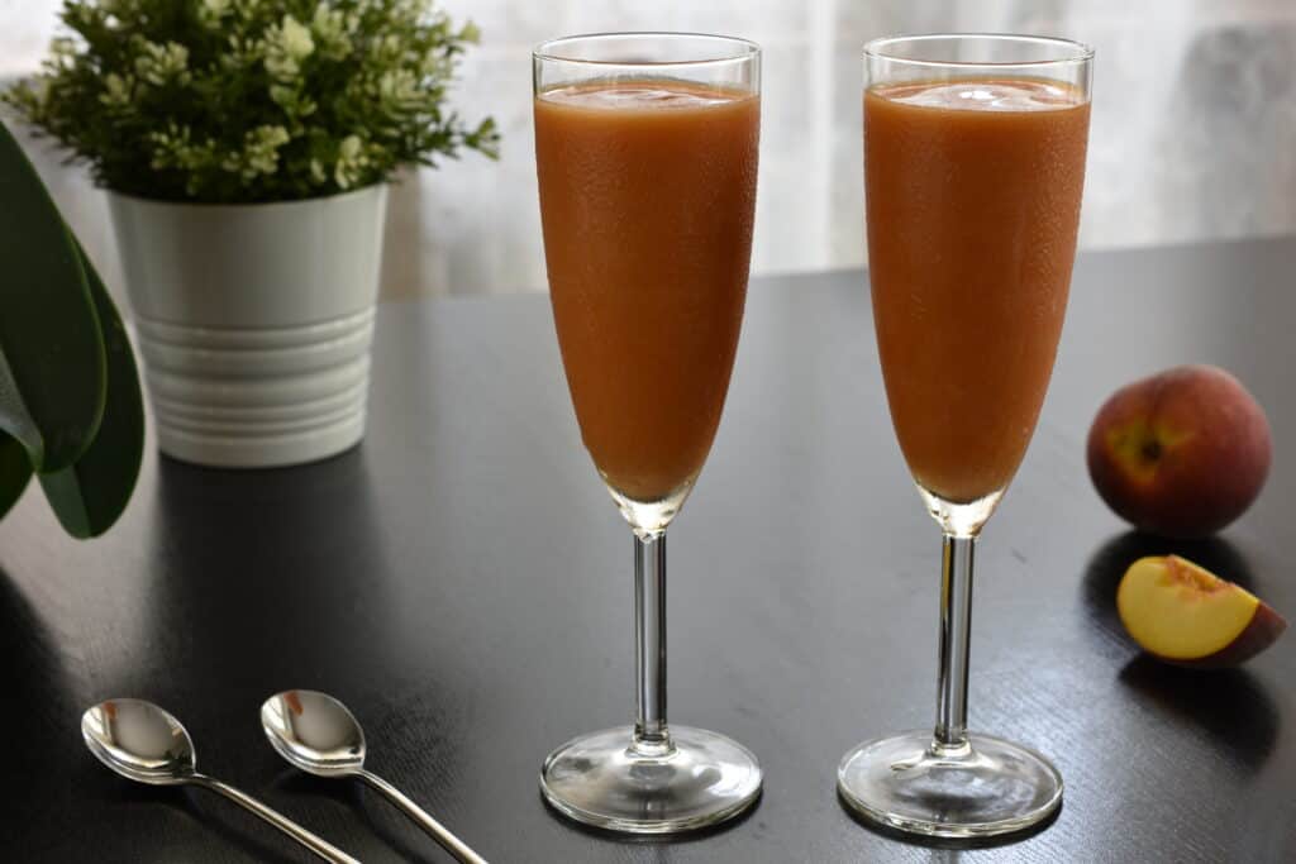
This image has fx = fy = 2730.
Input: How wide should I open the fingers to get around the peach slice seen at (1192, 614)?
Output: Just about 3.0 cm.
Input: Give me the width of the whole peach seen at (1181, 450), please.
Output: Looks like 6.4 cm.
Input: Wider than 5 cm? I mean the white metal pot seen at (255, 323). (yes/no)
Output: Yes
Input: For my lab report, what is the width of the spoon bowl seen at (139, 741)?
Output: Just about 2.3 cm.
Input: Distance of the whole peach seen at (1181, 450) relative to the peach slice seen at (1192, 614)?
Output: About 10.9 cm apart.
